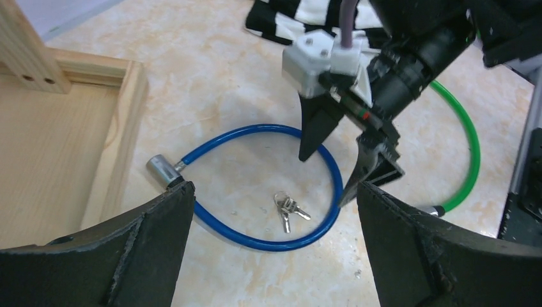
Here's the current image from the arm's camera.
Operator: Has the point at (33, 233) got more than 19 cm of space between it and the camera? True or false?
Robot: True.
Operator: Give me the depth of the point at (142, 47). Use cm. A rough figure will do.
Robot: 42 cm.
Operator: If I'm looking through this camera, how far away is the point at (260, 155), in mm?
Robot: 389 mm.
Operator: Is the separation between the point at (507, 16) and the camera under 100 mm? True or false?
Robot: False.
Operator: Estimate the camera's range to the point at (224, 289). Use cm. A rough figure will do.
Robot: 31 cm.
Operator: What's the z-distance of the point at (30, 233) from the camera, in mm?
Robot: 289 mm.
